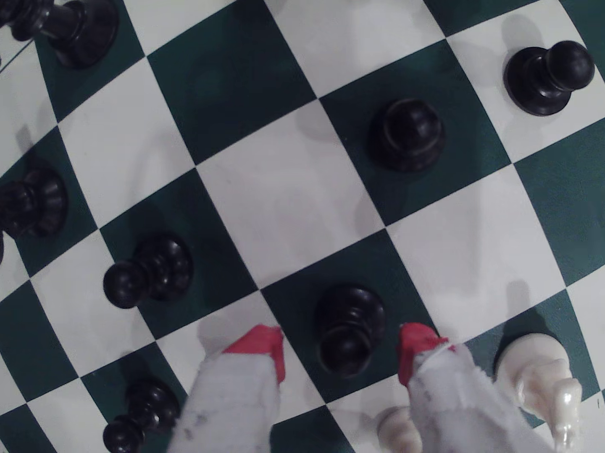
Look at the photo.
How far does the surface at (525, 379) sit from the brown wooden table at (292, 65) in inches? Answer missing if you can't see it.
missing
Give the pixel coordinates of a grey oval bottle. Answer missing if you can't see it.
missing
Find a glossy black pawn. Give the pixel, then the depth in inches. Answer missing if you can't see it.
(348, 324), 4.3 inches
